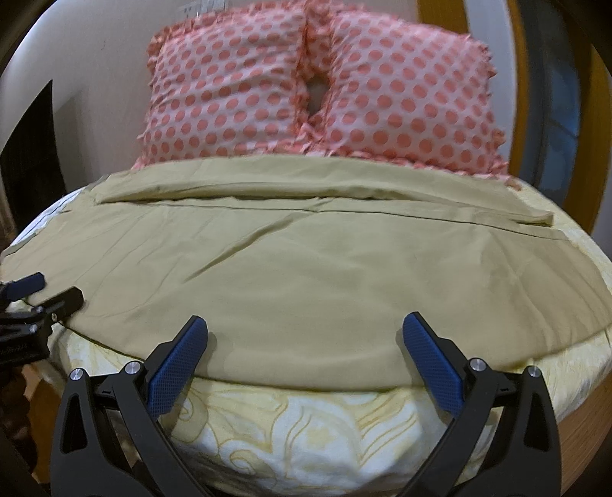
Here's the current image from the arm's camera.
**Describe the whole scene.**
A large beige cloth lies spread over a pale yellow patterned cover on a bed, with ruffled, polka-dotted pink pillows propped up behind it. Black gripper fingers with blue pads reach in from the bottom of the view, and part of another similar black and blue device shows at the left edge. A pale wall and some brown wooden trim are visible in the background.

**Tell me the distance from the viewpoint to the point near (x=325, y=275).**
149 mm

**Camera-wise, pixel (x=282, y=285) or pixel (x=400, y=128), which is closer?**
pixel (x=282, y=285)

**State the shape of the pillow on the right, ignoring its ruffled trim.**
Roughly square

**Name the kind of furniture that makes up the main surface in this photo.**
A bed

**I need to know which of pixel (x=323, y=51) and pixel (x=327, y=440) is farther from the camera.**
pixel (x=323, y=51)

